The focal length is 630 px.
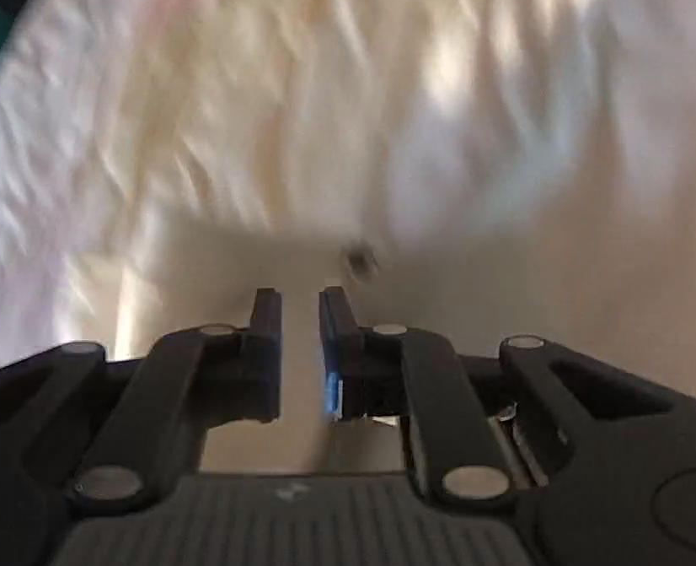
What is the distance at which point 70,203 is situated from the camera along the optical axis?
15.12 inches

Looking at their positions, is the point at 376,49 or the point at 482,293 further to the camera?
the point at 376,49

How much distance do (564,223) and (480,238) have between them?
0.029 m

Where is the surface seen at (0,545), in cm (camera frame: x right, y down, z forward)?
(-3.2, 2.7, 5.0)

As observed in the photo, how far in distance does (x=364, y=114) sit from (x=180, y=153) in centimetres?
12.3

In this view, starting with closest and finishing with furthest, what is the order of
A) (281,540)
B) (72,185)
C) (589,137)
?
1. (281,540)
2. (589,137)
3. (72,185)

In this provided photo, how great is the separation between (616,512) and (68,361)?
0.072 meters

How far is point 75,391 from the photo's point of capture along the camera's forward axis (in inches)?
3.05

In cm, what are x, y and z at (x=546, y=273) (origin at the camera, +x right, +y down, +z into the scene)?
(5.7, -0.1, 17.4)

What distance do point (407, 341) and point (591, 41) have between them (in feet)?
0.452

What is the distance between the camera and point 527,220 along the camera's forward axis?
0.183m

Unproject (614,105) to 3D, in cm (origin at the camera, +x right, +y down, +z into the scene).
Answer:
(8.1, -5.0, 17.1)

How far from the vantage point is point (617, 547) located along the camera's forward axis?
0.177 feet

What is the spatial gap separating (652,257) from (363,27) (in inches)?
6.53

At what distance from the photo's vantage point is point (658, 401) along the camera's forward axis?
3.03 inches

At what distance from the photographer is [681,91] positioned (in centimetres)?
15.6

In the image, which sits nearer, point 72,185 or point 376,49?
point 376,49

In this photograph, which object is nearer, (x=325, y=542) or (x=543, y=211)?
(x=325, y=542)

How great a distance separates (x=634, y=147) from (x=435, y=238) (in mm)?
72

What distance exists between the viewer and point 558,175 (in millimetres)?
180

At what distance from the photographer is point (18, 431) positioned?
0.216 feet

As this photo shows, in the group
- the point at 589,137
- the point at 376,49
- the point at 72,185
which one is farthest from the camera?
the point at 72,185

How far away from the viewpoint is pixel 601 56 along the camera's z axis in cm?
17.8
